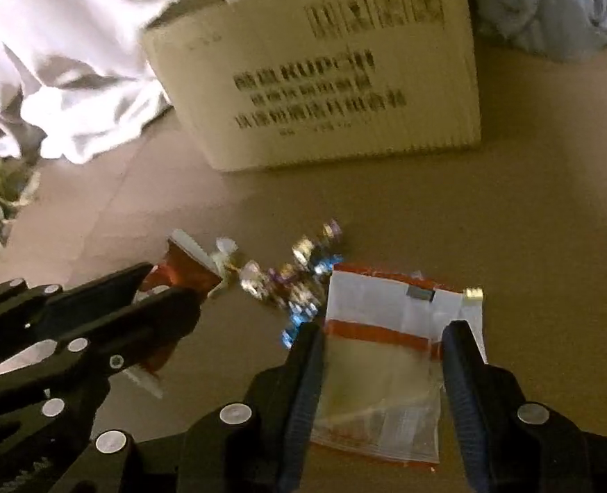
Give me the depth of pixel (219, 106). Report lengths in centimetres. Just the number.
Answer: 31.0
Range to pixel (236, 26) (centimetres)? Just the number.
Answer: 24.9
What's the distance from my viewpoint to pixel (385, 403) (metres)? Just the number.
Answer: 0.107
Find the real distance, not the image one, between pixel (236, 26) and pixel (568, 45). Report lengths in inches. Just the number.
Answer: 11.2
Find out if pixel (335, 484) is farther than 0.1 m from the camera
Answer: yes
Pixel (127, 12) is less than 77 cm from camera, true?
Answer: yes
